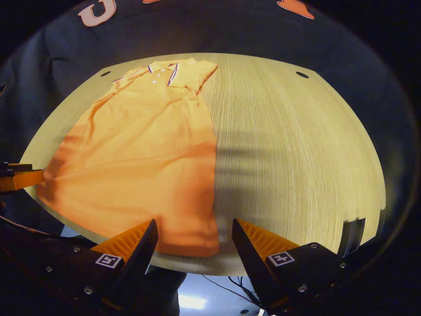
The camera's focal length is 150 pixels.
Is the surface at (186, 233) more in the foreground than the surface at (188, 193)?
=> Yes
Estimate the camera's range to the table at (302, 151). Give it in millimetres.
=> 205 mm
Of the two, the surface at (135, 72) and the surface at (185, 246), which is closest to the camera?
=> The surface at (185, 246)
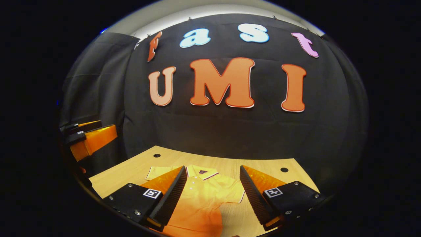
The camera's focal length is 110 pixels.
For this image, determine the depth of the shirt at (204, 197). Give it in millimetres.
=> 294 mm
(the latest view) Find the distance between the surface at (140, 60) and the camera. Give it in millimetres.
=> 542 mm
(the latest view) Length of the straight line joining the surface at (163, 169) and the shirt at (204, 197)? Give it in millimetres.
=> 284 mm
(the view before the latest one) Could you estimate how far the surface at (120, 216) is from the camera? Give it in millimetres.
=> 143 mm
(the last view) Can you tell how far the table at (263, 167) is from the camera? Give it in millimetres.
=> 488 mm
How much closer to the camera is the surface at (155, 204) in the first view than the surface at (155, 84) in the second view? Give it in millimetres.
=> 474 mm
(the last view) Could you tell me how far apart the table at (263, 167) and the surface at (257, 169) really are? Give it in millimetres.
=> 41 mm
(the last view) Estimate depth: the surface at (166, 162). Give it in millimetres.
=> 547 mm
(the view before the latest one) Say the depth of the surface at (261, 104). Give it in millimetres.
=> 267 mm
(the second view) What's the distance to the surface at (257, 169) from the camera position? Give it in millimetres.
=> 482 mm
